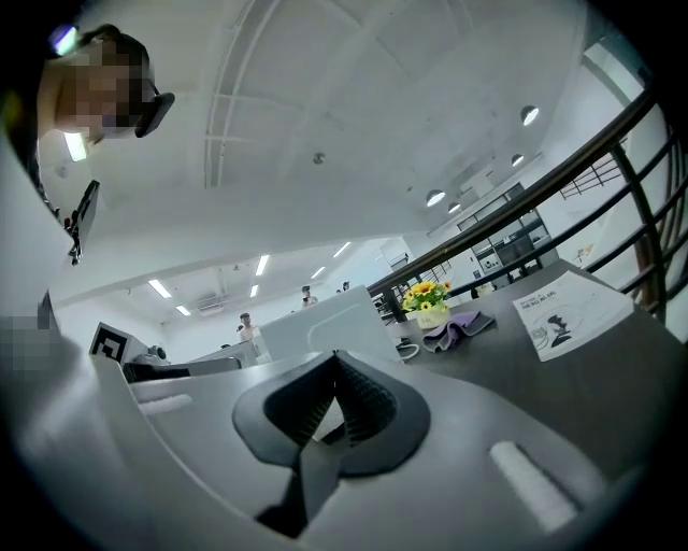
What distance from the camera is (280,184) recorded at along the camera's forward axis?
8.849 ft

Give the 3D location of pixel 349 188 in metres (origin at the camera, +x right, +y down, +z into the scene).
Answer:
(0.233, -1.898, 3.473)

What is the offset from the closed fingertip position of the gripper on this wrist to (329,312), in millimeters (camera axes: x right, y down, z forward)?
(-15, 35, 244)

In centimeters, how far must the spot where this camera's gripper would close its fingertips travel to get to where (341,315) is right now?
26.2

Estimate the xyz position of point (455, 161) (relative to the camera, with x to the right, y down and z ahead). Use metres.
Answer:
(3.266, -3.118, 3.516)

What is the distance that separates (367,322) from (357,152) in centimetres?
332.3

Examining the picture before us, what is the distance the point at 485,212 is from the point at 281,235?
6592 mm

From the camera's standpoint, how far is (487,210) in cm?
437.7

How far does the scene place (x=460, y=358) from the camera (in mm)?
286

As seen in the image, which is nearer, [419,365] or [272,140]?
[419,365]

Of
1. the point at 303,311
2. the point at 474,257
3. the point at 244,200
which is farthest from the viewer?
the point at 474,257

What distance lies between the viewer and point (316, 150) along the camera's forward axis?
2.398 metres

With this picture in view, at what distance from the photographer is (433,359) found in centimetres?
34.7

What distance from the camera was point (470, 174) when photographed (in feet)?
12.961

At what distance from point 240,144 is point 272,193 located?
95.1 cm

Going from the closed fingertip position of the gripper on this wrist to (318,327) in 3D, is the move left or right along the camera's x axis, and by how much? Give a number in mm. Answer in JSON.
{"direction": "left", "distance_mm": 36}

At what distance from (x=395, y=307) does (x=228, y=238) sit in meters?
2.233

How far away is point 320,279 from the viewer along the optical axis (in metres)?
6.063

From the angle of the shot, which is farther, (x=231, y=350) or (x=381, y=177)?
(x=381, y=177)

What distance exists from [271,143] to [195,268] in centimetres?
210.3

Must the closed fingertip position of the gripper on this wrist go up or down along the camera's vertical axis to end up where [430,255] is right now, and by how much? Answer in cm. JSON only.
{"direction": "up", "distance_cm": 13.5}

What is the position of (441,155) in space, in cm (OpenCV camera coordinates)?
(257.6, -296.1, 321.9)

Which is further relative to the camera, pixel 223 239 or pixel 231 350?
pixel 223 239

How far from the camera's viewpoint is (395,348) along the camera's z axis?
41.4cm

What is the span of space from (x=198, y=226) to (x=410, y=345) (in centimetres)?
264.9

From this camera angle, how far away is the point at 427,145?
2.877 meters

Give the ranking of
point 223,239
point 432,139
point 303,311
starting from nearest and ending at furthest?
1. point 303,311
2. point 223,239
3. point 432,139
